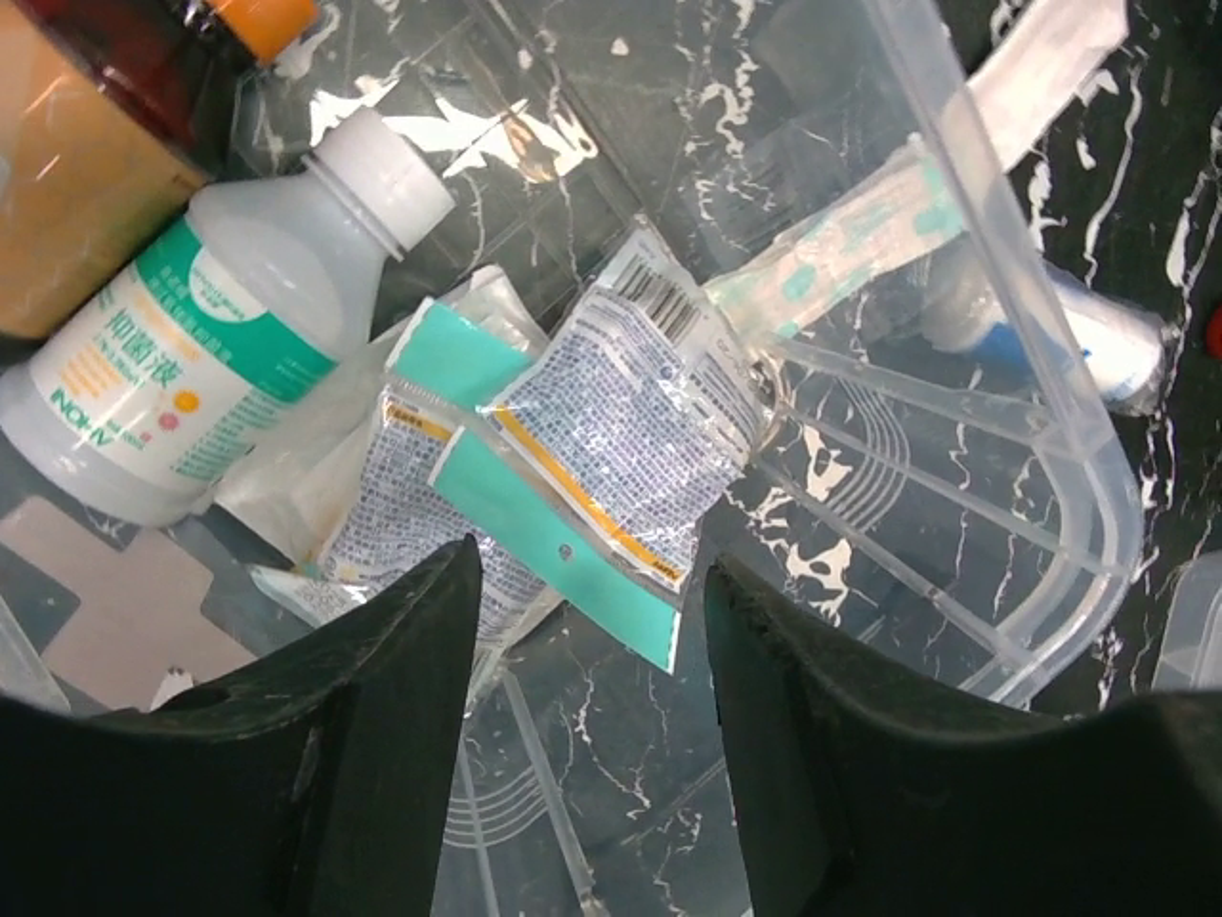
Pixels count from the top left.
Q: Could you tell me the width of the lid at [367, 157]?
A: 16 millimetres
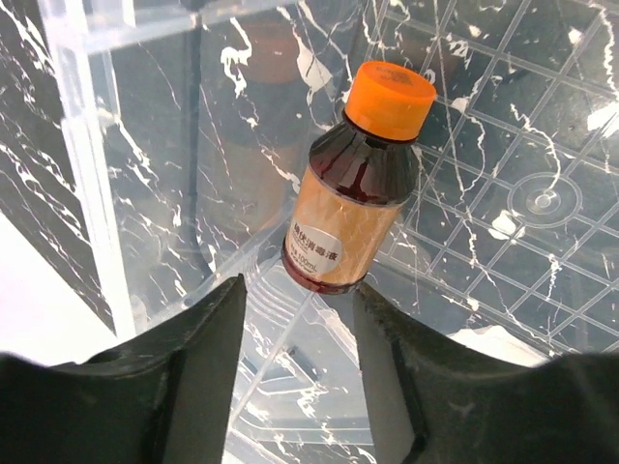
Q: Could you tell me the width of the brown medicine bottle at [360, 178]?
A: 40 millimetres
